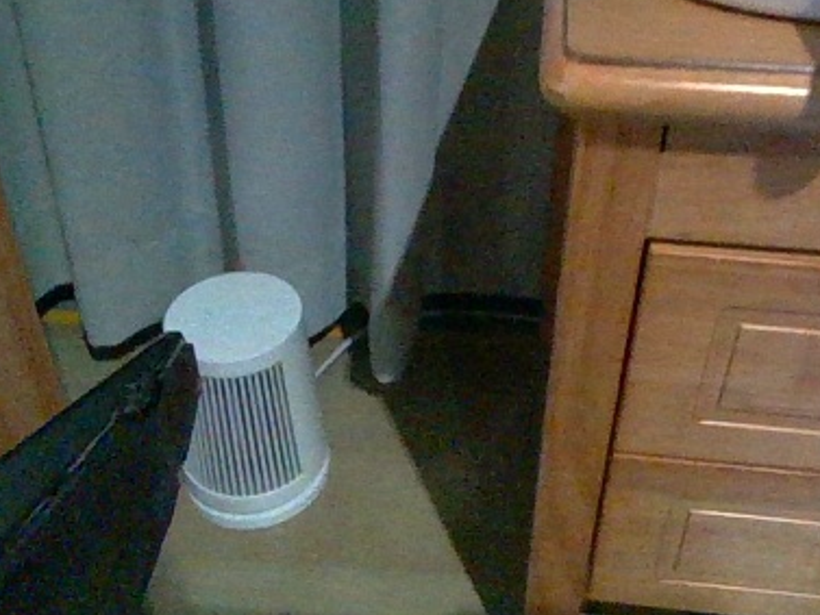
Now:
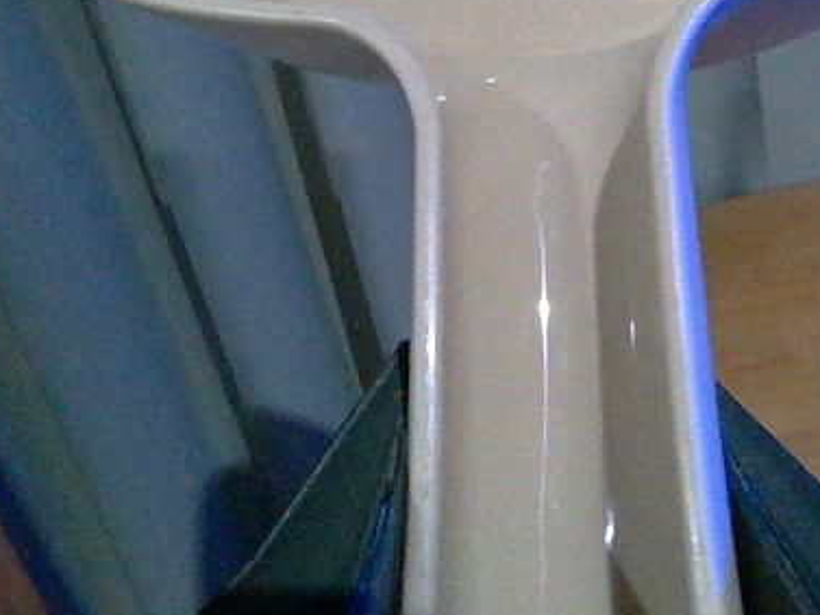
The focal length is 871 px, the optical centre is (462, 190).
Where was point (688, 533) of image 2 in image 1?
moved
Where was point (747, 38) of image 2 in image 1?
moved
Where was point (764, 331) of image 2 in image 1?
hidden
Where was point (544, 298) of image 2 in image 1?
out of view
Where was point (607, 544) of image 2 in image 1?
out of view
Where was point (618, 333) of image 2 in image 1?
moved
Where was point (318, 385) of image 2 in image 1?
out of view
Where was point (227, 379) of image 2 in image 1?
out of view
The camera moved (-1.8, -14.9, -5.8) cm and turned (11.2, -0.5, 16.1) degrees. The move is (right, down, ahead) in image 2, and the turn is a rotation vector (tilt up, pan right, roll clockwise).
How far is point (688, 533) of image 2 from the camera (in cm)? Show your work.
In image 1: it moved, so can't triangulate
Depth ≈ 7.2 cm
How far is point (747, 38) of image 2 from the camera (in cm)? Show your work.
In image 1: it moved, so can't triangulate
Depth ≈ 10.7 cm
